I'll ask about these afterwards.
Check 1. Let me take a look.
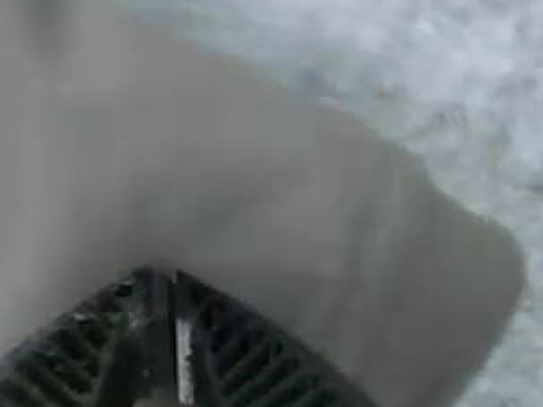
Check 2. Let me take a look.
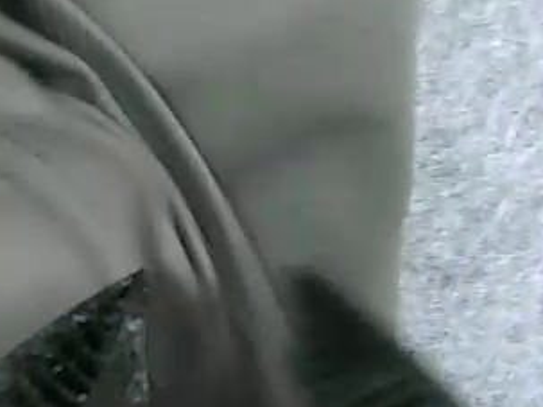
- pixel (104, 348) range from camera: 0.11 m.
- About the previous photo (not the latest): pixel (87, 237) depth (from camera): 0.14 m.
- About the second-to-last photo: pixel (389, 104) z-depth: 0.14 m.
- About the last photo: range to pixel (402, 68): 0.15 m.
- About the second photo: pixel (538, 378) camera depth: 0.21 m.
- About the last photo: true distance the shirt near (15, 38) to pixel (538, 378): 0.15 m.
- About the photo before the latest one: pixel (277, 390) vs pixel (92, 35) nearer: Pixel (277, 390).
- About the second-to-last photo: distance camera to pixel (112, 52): 0.13 m.
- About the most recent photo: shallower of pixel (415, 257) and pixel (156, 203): Pixel (156, 203).
